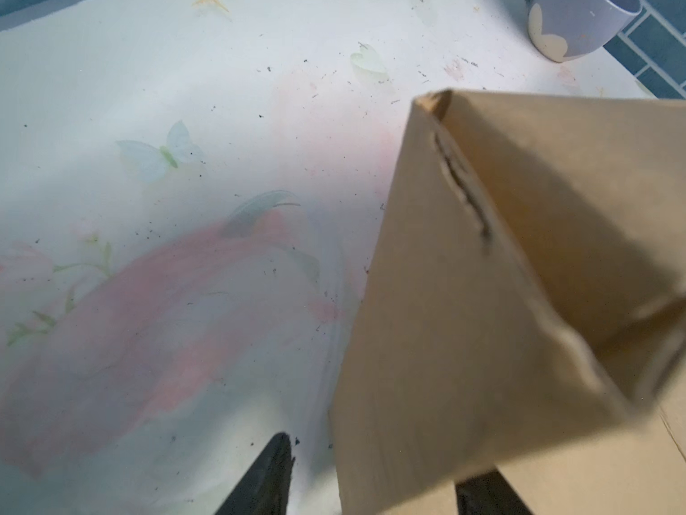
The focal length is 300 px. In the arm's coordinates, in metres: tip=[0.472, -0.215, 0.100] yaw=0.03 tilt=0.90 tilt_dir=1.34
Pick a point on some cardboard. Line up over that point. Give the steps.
Cardboard: at (660, 211)
Where the gripper would land: (314, 427)
Gap right in the picture ≈ 0.020 m
Gap up in the picture ≈ 0.035 m
Picture right, in the arm's axes = (cos(yaw), sin(yaw)) = (cos(0.03), sin(0.03)) = (1.000, 0.030)
Picture up, in the arm's axes = (-sin(yaw), cos(yaw)) = (-0.030, 1.000)
Move = gap right · picture right + gap up · picture up = 0.020 · (1.000, 0.030) + 0.035 · (-0.030, 1.000) = (0.019, 0.036) m
Target = tip + move = (0.472, -0.215) + (0.019, 0.036) = (0.491, -0.179) m
Length of the move = √(0.019² + 0.036²) = 0.041 m
Lined up already (within 0.02 m)? 0.041 ≥ 0.02, so no
